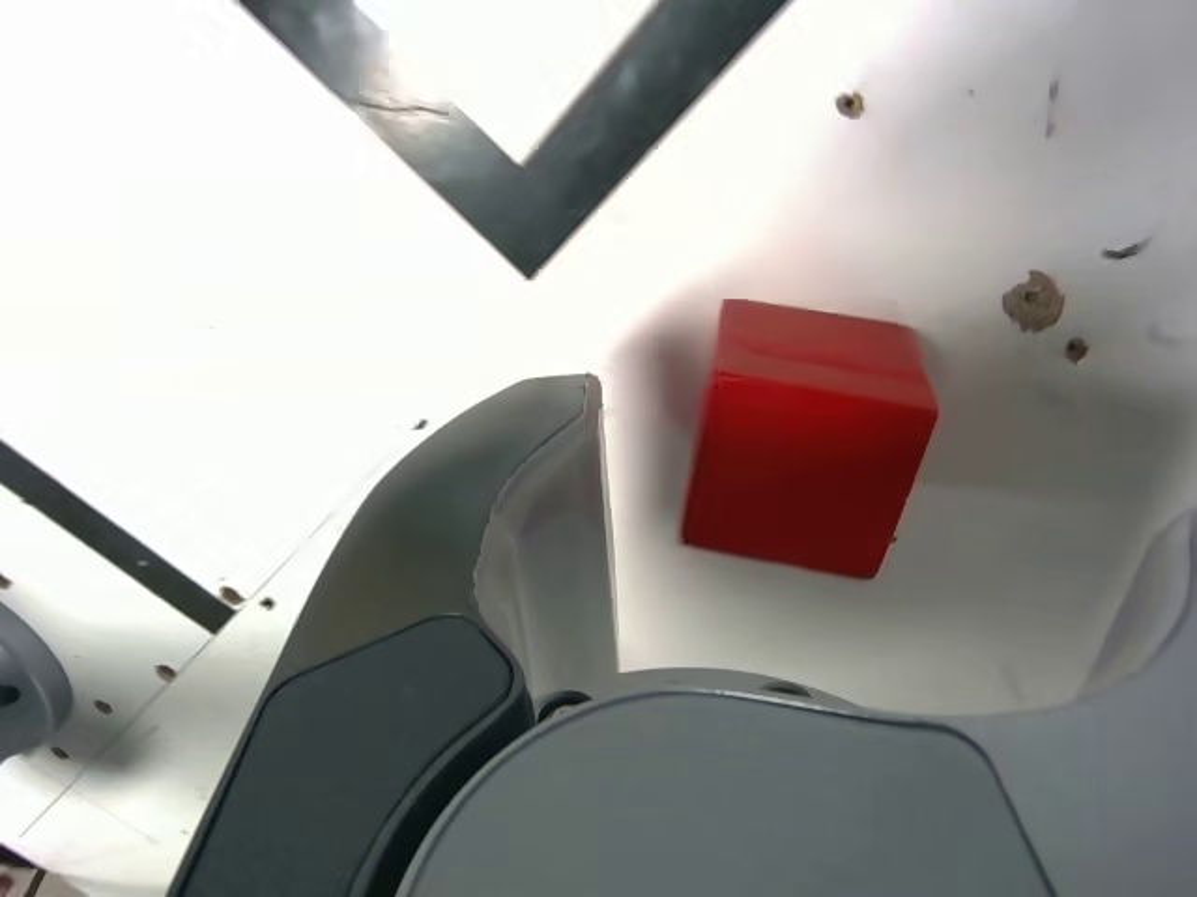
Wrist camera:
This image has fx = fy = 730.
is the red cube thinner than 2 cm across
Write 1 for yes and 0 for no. 0
